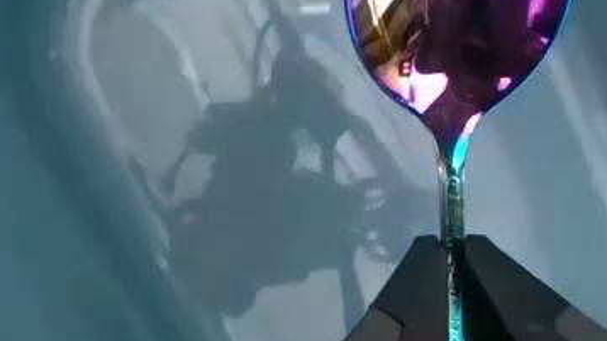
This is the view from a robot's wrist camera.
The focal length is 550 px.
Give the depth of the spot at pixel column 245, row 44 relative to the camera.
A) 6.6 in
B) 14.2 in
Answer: A) 6.6 in
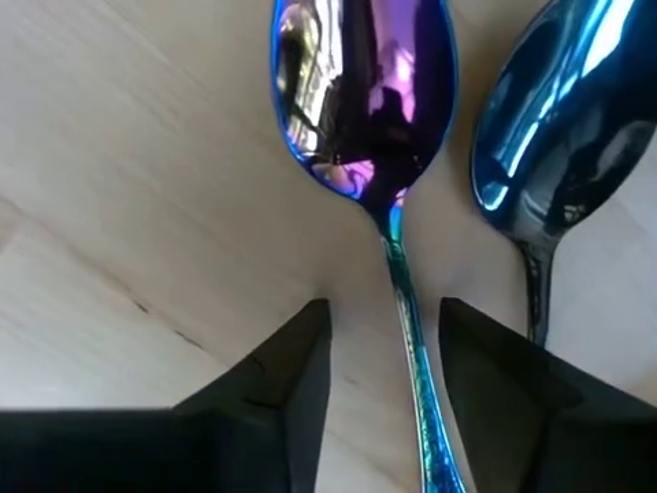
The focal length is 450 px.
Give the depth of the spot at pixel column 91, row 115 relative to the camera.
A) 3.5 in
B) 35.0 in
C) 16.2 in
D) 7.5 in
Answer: A) 3.5 in
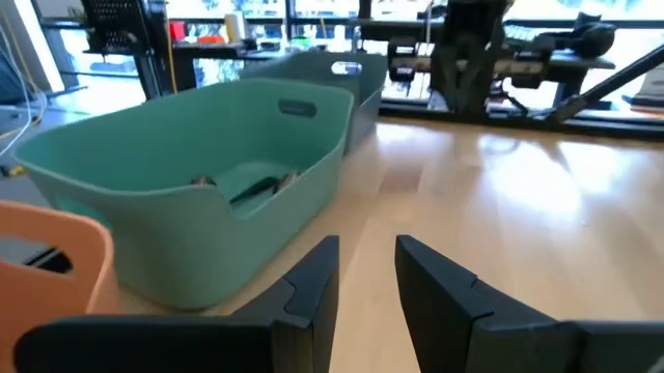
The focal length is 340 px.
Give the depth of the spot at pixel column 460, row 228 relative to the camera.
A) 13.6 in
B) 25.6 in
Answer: A) 13.6 in
